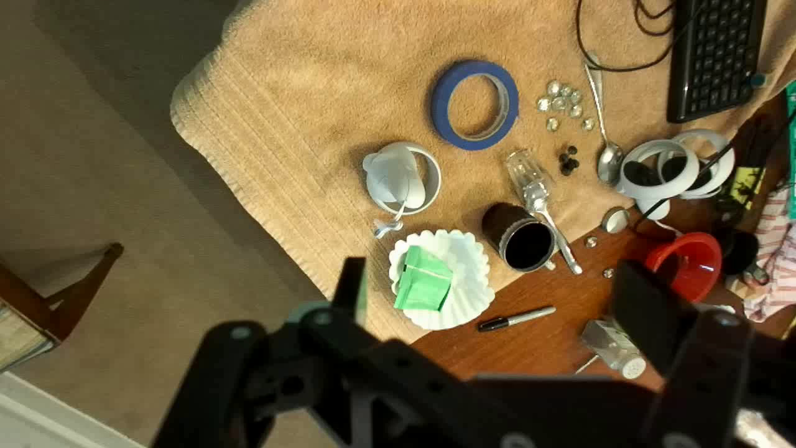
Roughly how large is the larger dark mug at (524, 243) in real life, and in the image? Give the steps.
Actual size: about 10.3 cm
Endpoints: (484, 215), (548, 259)
Size in the image = sqrt((548 - 484)^2 + (259 - 215)^2) = 78 px
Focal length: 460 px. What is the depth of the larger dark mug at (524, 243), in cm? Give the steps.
Distance = focal length * actual size / size in the image = 460 * 10.3 / 78 = 60.7 cm
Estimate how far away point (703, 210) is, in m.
0.743
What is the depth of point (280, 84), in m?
0.510
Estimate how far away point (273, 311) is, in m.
1.510
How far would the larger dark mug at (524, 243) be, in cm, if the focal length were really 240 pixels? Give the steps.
Distance = focal length * actual size / size in the image = 240 * 10.3 / 78 = 31.7 cm
